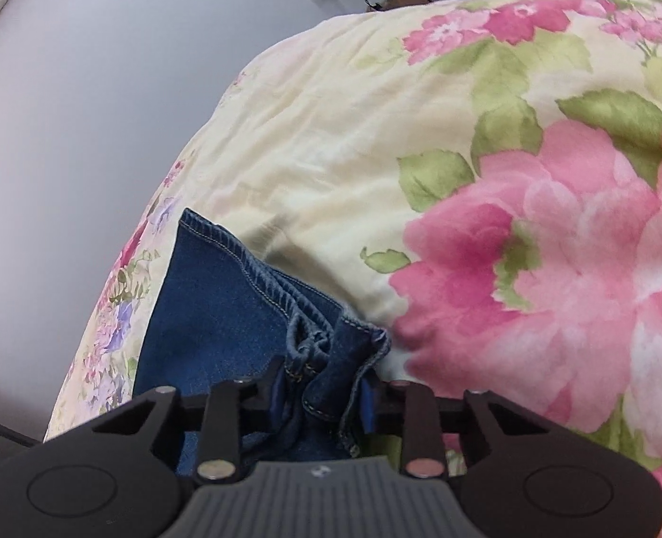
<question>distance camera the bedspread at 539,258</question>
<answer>The camera sees the bedspread at 539,258 at a depth of 12.1 cm.</answer>
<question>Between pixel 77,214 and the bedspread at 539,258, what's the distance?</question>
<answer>Taking depth into account, pixel 77,214 and the bedspread at 539,258 are 192.5 cm apart.</answer>
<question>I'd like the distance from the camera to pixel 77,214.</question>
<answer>As far as I can tell, pixel 77,214 is 145.2 cm from the camera.</answer>
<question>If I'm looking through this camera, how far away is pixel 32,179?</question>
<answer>In camera coordinates, pixel 32,179 has a depth of 125.7 cm.</answer>
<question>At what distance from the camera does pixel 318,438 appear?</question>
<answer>The distance from the camera to pixel 318,438 comes out to 12.3 cm.</answer>
